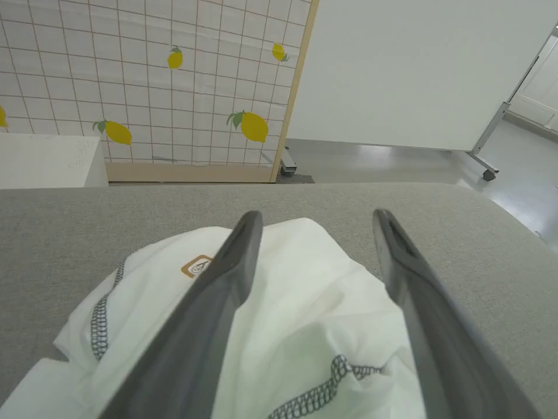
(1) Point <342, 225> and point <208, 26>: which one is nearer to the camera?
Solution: Point <342, 225>.
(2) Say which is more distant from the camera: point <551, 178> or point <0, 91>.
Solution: Point <551, 178>.
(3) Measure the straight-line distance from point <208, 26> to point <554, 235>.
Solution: About 63.1 inches.
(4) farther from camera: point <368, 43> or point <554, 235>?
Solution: Point <554, 235>.
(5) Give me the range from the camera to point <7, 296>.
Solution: About 7.7 inches.
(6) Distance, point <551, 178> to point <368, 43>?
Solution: About 67.4 inches.
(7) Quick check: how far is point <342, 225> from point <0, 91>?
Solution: About 29.8 inches.
